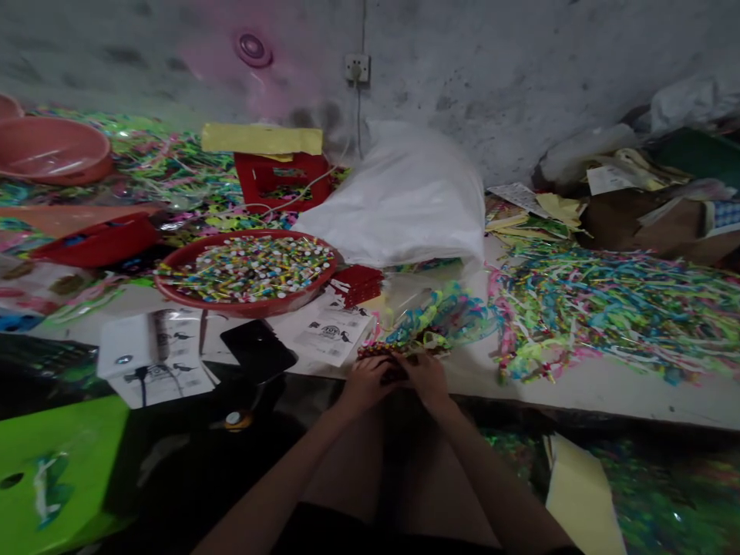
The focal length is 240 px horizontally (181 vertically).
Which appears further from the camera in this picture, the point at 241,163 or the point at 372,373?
the point at 241,163

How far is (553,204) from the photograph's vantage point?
994 millimetres

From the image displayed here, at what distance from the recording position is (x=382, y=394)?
0.417 m

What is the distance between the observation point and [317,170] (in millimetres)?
808

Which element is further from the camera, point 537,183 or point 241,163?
point 537,183

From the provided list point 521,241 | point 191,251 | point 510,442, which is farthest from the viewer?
point 521,241

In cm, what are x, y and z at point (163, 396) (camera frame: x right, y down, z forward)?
(-38.7, 30.0, 50.1)

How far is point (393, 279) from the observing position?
0.692 meters

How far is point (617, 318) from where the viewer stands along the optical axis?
58.7cm

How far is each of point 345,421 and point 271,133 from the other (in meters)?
0.936

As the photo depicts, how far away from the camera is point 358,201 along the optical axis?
0.673 metres

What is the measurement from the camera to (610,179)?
722 millimetres

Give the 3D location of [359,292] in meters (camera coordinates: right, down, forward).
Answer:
(-0.021, 0.046, 0.564)

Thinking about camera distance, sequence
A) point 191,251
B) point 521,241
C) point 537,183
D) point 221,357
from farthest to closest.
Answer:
1. point 537,183
2. point 521,241
3. point 191,251
4. point 221,357

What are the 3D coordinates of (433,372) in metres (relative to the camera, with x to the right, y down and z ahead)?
(0.108, 0.213, 0.399)

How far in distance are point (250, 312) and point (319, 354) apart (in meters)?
0.189

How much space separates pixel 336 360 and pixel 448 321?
244mm

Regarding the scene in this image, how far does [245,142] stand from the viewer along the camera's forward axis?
2.268ft

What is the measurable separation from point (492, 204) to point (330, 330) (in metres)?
1.009

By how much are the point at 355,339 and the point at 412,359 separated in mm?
125

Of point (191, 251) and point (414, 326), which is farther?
point (191, 251)

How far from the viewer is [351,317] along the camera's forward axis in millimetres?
539

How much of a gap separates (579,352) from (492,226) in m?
0.697
